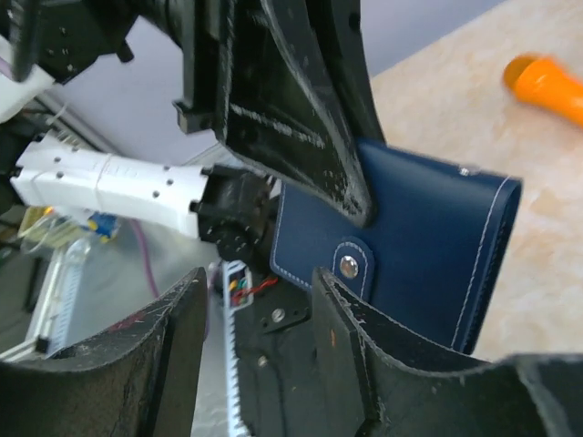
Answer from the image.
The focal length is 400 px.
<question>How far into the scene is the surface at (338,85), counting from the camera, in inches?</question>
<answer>6.5 in.</answer>
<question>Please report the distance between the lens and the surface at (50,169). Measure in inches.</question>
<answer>15.5 in.</answer>
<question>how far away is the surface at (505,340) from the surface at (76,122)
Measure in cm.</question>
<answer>67.5 cm.</answer>
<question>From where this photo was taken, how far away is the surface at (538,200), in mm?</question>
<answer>389 mm.</answer>
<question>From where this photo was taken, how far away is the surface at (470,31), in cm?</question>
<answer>56.3 cm.</answer>
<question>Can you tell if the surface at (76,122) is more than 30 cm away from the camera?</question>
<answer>Yep.</answer>
